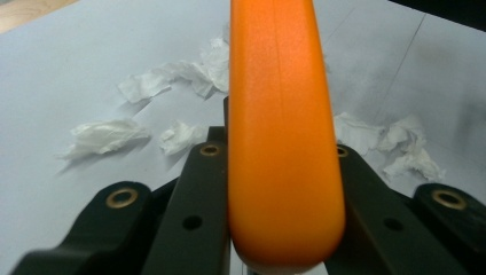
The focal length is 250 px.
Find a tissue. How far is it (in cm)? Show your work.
Position in the image: (102, 136)
Opposite edges: (101, 122), (106, 151)
Apparent size = √((106 − 101)² + (151 − 122)²) = 29 px
Physical size ≈ 2.4 cm
Distance = focal length × physical size / apparent size = 250 × 2.4 / 29 = 20.7 cm
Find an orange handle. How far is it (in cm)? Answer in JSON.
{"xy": [285, 205], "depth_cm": 6.1}
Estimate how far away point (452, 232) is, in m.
0.055
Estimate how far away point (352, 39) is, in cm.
32.5
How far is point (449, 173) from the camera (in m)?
0.221
